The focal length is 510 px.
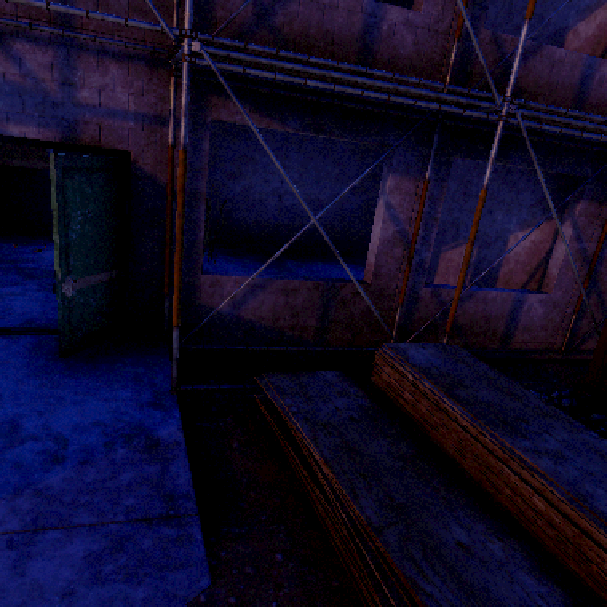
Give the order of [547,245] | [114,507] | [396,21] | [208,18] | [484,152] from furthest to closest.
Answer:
[547,245] > [484,152] > [396,21] > [208,18] > [114,507]

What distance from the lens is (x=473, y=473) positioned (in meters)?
4.99

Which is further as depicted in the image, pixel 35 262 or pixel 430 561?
pixel 35 262

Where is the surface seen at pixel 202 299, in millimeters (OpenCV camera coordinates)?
(-1624, -15, 8189)

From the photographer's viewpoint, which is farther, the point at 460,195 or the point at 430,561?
the point at 460,195

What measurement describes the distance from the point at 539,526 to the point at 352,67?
516 cm

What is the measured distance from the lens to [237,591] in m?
3.88

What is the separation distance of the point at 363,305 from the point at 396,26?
4.18 metres

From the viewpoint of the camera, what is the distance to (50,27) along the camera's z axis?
6.47 metres

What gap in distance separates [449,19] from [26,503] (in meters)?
8.46

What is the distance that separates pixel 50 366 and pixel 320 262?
10268 millimetres

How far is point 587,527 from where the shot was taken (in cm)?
375

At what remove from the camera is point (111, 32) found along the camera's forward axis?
6.89 meters

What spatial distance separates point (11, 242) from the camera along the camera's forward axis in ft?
43.1

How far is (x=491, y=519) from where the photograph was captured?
4.24 meters

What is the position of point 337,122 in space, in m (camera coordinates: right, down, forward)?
(0.50, -2.64, 8.11)

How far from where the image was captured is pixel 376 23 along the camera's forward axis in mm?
7892

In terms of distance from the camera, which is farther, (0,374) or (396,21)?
(396,21)

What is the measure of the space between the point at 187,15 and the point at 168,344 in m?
4.55

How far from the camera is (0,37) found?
655 cm

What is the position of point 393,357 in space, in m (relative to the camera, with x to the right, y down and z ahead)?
(1.17, 0.74, 6.68)

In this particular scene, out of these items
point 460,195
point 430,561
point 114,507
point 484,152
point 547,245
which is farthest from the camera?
point 460,195

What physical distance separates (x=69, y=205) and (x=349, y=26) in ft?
15.1
